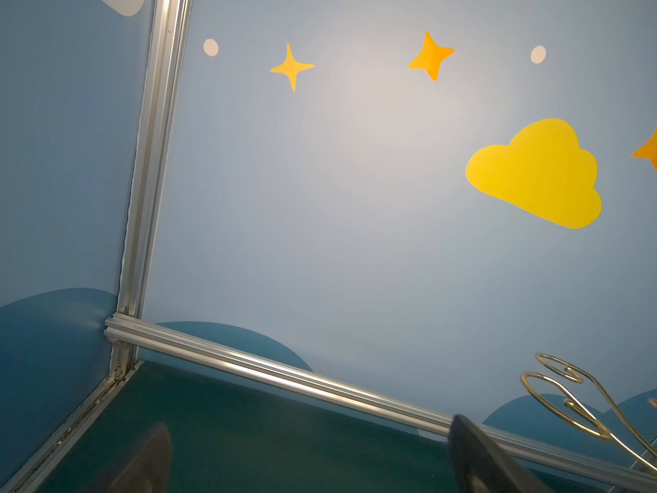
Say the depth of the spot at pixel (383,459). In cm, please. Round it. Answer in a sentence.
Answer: Measured from the camera, the spot at pixel (383,459) is 50 cm away.
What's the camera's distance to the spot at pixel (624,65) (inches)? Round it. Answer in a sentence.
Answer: Along the camera's viewing axis, the spot at pixel (624,65) is 18 in out.
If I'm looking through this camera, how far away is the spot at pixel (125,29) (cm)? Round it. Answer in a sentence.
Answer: Looking through the camera, the spot at pixel (125,29) is about 36 cm away.
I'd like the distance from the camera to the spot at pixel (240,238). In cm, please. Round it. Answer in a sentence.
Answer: In this image, the depth of the spot at pixel (240,238) is roughly 46 cm.
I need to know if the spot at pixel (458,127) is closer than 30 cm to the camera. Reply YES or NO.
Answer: NO
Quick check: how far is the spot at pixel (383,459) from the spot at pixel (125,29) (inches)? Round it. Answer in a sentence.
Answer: Taking depth into account, the spot at pixel (383,459) and the spot at pixel (125,29) are 29 in apart.
